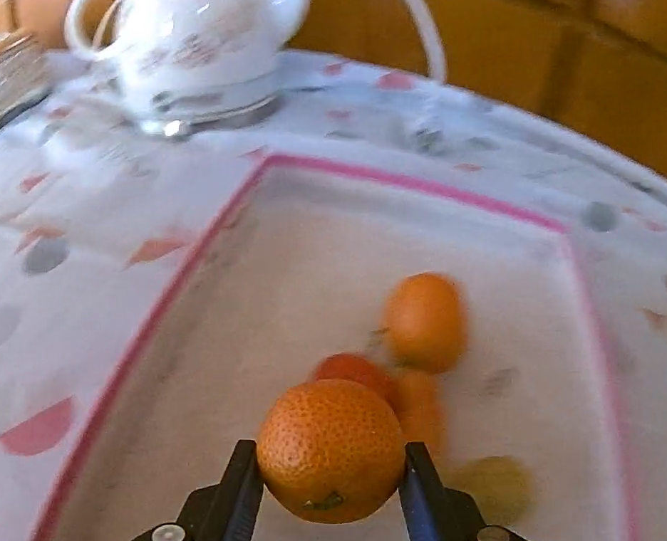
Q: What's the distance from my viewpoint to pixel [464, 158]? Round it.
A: About 0.36m.
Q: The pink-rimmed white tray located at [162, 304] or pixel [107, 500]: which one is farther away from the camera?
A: The pink-rimmed white tray located at [162, 304].
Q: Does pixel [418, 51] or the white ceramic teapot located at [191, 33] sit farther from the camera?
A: Pixel [418, 51].
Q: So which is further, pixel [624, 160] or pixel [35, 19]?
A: Pixel [35, 19].
